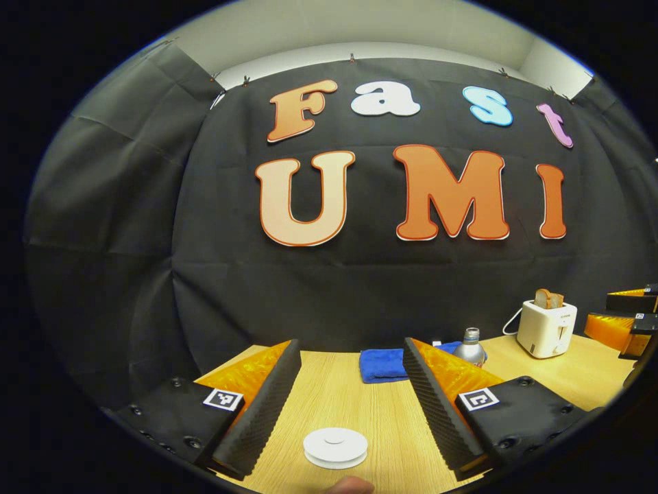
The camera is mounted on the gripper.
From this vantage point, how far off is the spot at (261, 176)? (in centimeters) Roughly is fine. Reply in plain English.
Along the camera's viewing axis, the spot at (261, 176) is 68 cm out.
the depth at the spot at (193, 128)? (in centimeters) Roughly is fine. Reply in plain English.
The spot at (193, 128) appears at a camera distance of 68 cm.
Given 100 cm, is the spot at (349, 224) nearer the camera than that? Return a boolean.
True
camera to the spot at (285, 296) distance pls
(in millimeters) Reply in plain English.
Relative to the camera, the spot at (285, 296) sits at a depth of 644 mm.
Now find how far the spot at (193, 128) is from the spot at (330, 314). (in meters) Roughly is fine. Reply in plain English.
In the real scene, the spot at (330, 314) and the spot at (193, 128) are separated by 1.00 m, point to point.
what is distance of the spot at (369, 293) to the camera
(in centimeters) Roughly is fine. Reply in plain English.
The spot at (369, 293) has a depth from the camera of 60 cm.
